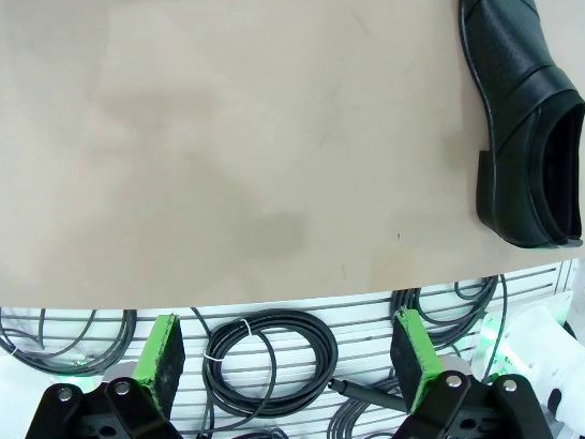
* **the shoe at (527, 115) depth estimate (millimeters):** 236
* **the spot at pixel (234, 376) depth estimate (millimeters):** 498
* **the spot at pixel (291, 383) depth estimate (millimeters):** 519
* **the spot at pixel (571, 285) depth estimate (millimeters):** 604
* **the spot at pixel (99, 20) depth estimate (millimeters):** 229
